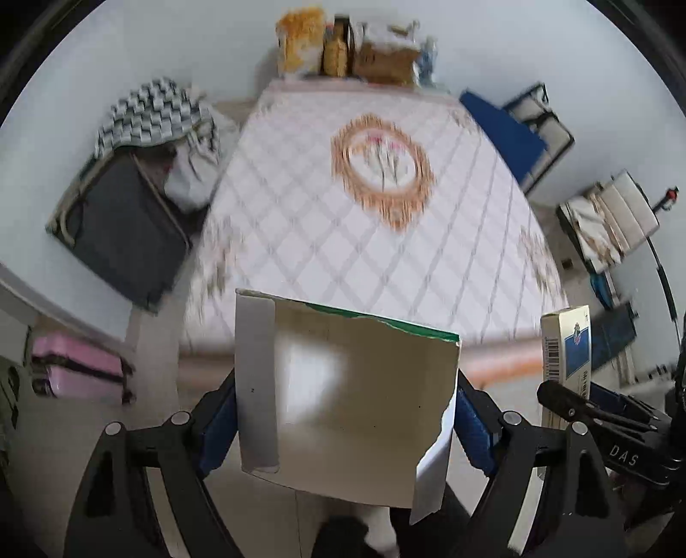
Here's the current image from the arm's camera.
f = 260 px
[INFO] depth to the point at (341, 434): 83 mm
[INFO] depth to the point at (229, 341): 353 mm
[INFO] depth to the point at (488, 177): 567 mm
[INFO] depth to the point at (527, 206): 542 mm
